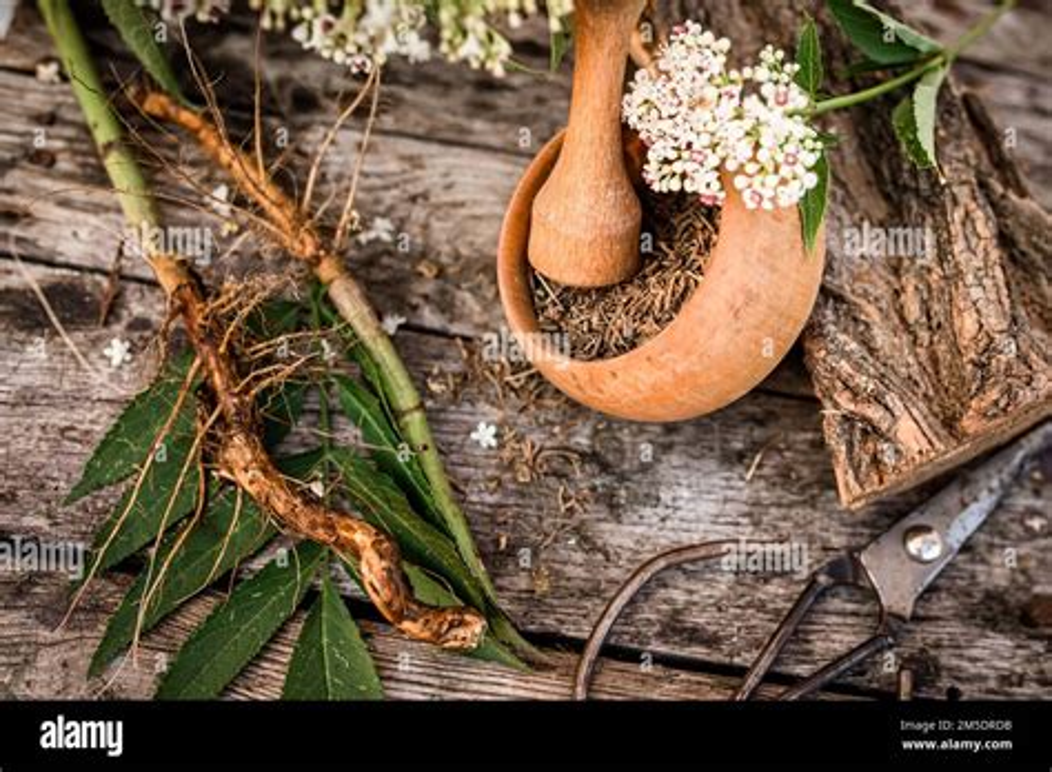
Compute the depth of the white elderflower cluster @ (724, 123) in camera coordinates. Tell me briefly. The white elderflower cluster @ (724, 123) sits 62.4 centimeters from the camera.
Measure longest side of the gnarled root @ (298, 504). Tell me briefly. The longest measurement of the gnarled root @ (298, 504) is around 17.0 centimeters.
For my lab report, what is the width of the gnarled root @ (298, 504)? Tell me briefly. For the gnarled root @ (298, 504), the width is 1.4 centimeters.
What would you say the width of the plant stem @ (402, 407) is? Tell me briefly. The estimated width of the plant stem @ (402, 407) is 0.9 centimeters.
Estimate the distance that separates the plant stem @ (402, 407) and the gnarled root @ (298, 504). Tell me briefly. Measured in 3D, the distance from the plant stem @ (402, 407) to the gnarled root @ (298, 504) is 5.5 centimeters.
